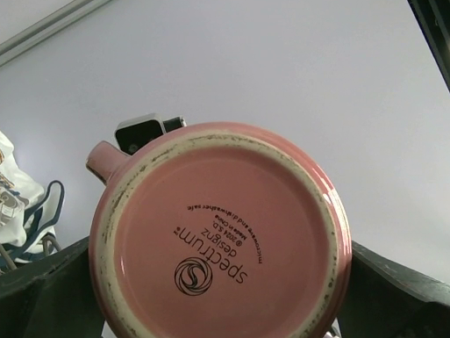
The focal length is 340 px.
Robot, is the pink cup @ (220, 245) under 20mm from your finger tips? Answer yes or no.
no
